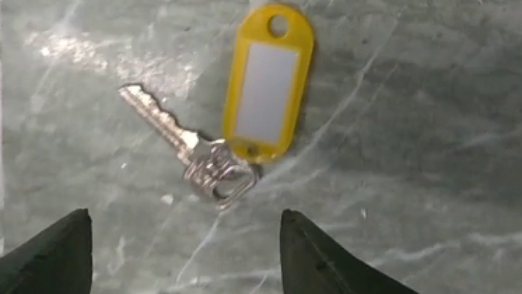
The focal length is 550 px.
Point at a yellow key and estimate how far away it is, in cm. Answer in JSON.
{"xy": [274, 38], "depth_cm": 15.8}
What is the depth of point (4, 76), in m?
0.194
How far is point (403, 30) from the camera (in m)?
0.148
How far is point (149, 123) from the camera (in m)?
0.184
